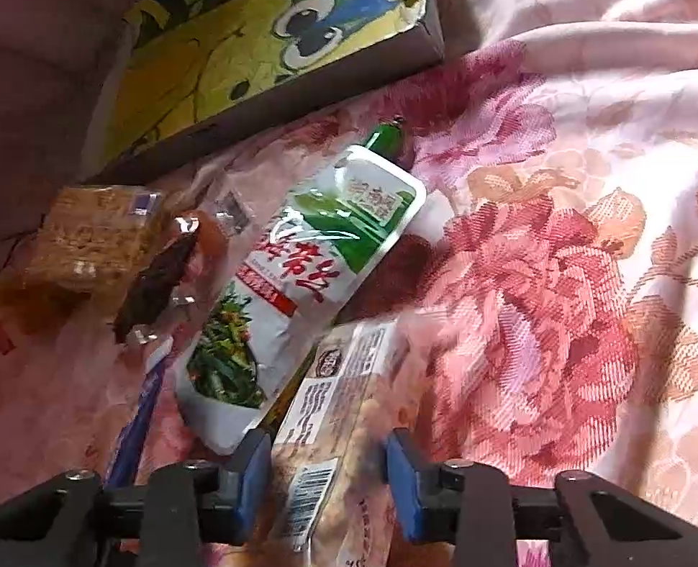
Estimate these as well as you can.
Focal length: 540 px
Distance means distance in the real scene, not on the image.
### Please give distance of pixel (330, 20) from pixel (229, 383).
11.2 in.

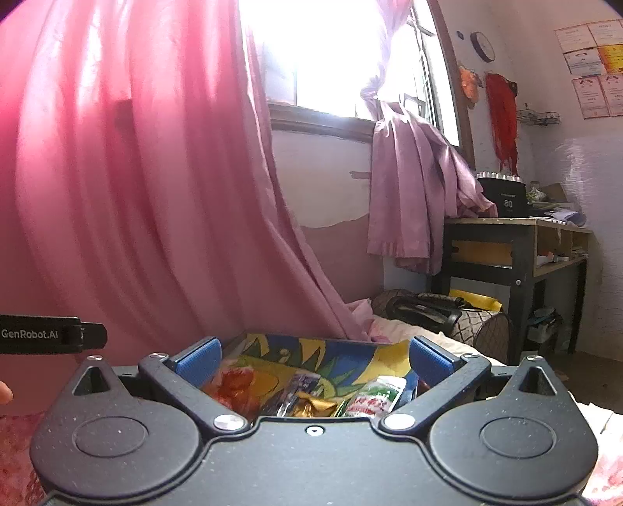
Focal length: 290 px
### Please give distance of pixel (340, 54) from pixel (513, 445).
41.6 in.

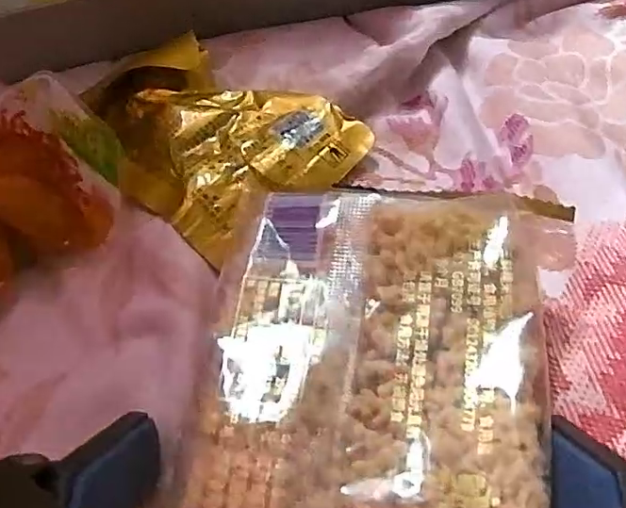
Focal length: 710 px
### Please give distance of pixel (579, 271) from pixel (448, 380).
2.6 in.

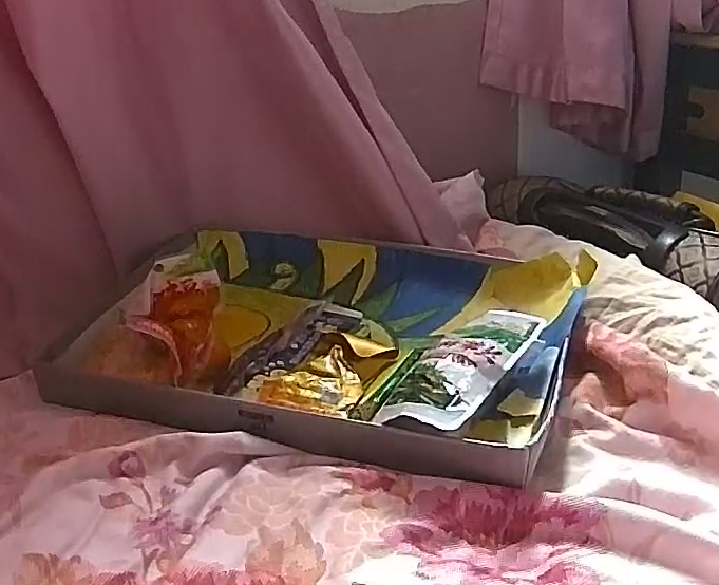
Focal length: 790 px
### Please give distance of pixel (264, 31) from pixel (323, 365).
12.1 in.

